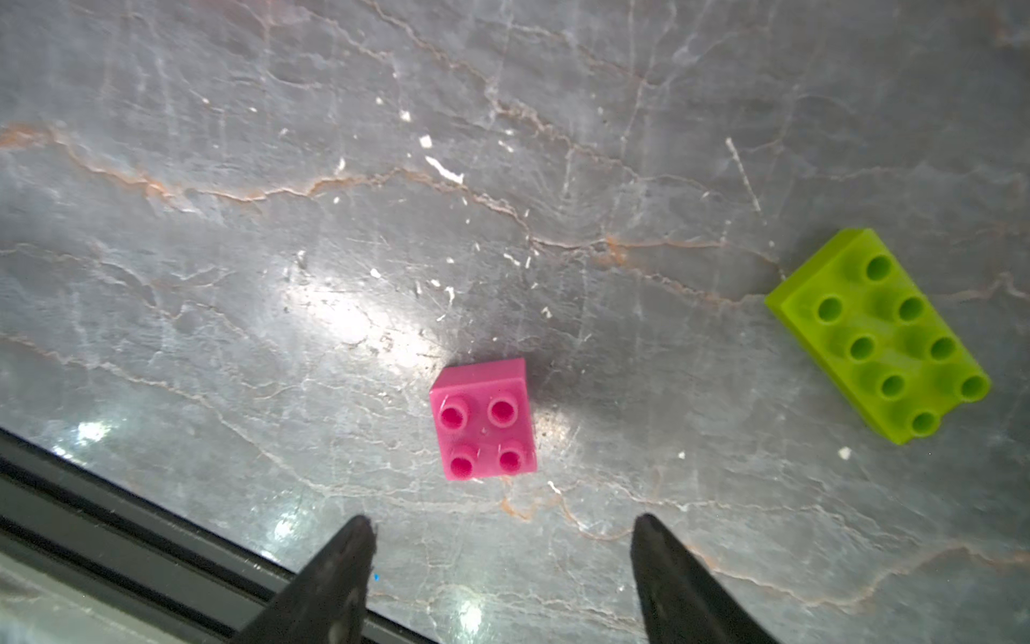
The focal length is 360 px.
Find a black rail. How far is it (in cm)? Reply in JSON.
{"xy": [111, 535], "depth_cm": 15.9}
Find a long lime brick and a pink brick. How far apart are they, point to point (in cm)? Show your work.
Long lime brick: pixel (877, 334), depth ≈ 11.0 cm
Pink brick: pixel (483, 419), depth ≈ 11.7 cm
Gap across the image ≈ 12.4 cm
Depth gap = 11.7 − 11.0 = 0.7 cm
Total distance = √(gap across the image² + depth gap²) = √(12.4² + 0.7²) = 12.4 cm
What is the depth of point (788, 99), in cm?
10.8
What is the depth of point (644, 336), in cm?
12.7
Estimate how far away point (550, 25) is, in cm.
10.8
